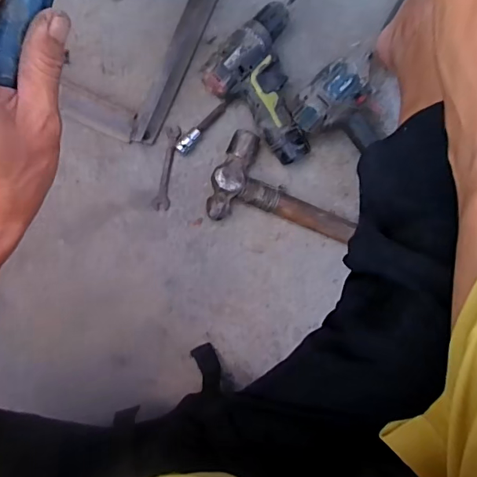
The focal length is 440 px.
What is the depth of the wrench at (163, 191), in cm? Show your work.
Edge pixels: (173, 126), (159, 210)
Physical size across the line of sight ≈ 11.9 cm
Size in pixels = √((173 - 159)² + (210 - 126)²) = 85 px
Depth = focal length · physical size / size in pixels = 440 · 11.9 / 85 = 61.6 cm
